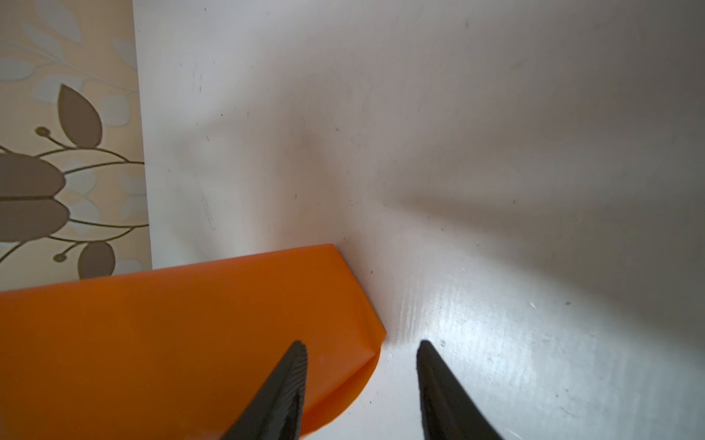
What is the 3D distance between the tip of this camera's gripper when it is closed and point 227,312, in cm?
6.4

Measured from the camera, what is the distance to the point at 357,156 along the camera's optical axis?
0.173 m

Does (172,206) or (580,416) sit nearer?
(580,416)

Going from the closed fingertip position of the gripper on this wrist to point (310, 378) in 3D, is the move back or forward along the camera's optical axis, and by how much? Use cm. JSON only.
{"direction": "forward", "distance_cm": 3.0}

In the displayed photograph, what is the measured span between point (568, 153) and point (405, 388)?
0.109 metres

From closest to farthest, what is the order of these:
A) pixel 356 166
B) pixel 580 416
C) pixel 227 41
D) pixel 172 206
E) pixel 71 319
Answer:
pixel 71 319 → pixel 580 416 → pixel 356 166 → pixel 227 41 → pixel 172 206

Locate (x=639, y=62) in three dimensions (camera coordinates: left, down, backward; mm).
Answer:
(-102, -52, -90)

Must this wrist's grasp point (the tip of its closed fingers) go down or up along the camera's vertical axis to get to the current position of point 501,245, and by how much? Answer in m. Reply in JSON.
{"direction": "up", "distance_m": 0.036}

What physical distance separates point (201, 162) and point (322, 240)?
0.250m

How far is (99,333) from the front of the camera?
8.5cm

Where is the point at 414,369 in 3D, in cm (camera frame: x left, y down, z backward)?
(-3.4, 9.2, -15.6)

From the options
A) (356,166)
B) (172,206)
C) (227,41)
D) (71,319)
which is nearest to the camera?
(71,319)

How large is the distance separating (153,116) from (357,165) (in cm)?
50.0

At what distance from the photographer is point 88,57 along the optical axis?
49.5 centimetres

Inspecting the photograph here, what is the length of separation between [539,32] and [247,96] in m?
0.247

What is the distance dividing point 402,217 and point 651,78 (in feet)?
0.373

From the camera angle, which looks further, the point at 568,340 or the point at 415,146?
the point at 415,146

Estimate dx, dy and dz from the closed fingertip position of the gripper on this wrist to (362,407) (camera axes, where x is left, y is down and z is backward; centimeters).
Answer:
(-0.2, 9.0, -9.7)

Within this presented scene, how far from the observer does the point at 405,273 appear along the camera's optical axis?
6.20 inches

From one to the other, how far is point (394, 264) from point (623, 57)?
5.30 inches

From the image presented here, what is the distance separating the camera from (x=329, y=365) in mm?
134

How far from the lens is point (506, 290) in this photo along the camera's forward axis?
0.404ft

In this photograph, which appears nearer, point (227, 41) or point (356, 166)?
point (356, 166)

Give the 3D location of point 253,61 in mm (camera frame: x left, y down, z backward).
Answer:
(106, -142, -242)

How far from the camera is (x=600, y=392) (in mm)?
105

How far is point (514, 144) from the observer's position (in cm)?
11.6

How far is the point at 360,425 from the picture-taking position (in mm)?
194
